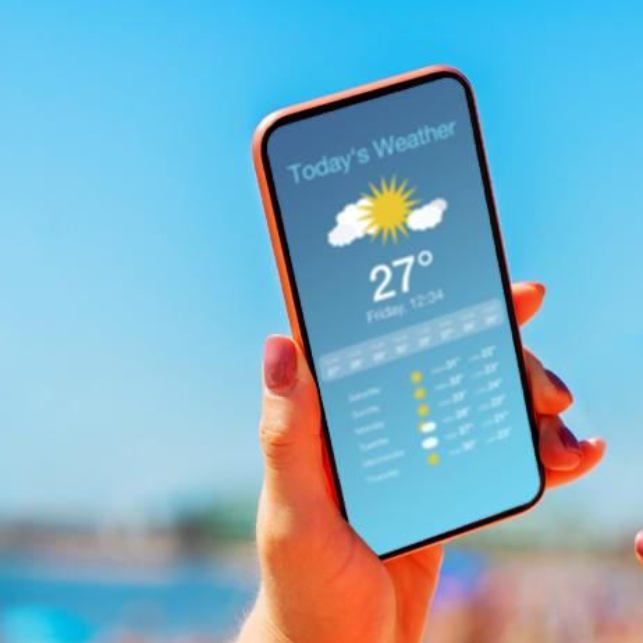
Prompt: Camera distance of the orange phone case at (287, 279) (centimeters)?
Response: From the viewpoint of this photo, the orange phone case at (287, 279) is 57.6 centimeters away.

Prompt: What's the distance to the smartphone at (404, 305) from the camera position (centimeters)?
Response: From the viewpoint of this photo, the smartphone at (404, 305) is 59.1 centimeters away.

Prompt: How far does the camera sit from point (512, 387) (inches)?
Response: Along the camera's viewing axis, point (512, 387) is 23.9 inches out.

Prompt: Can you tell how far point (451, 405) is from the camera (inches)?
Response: Point (451, 405) has a depth from the camera of 23.7 inches.

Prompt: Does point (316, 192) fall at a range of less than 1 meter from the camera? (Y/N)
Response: Y

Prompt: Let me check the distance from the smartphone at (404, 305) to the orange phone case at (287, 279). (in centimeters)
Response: Measured in 3D, the distance from the smartphone at (404, 305) to the orange phone case at (287, 279) is 3.9 centimeters.

